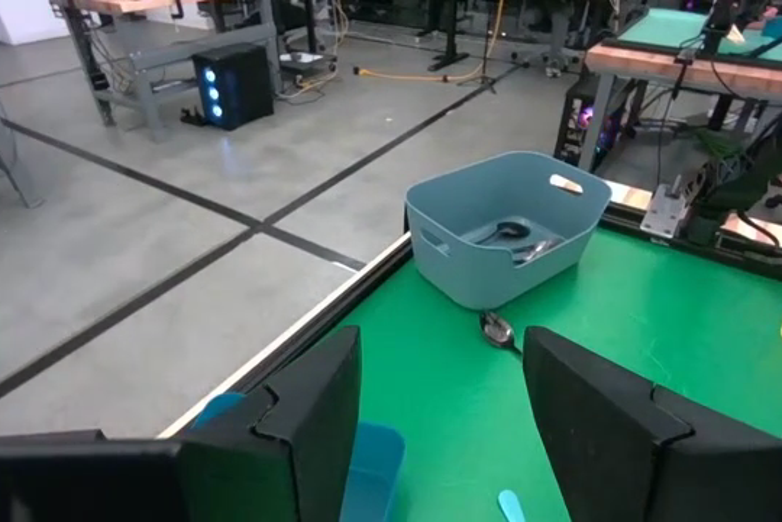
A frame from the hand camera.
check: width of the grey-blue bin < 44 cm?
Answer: yes
